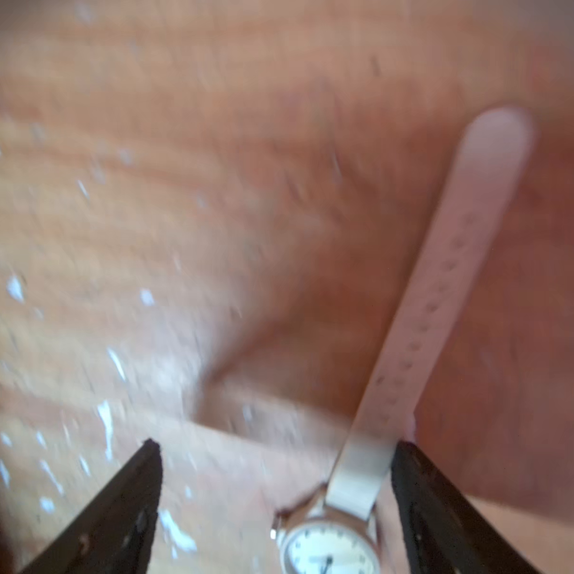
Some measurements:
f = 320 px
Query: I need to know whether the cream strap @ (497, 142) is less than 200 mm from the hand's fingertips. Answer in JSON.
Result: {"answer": true}
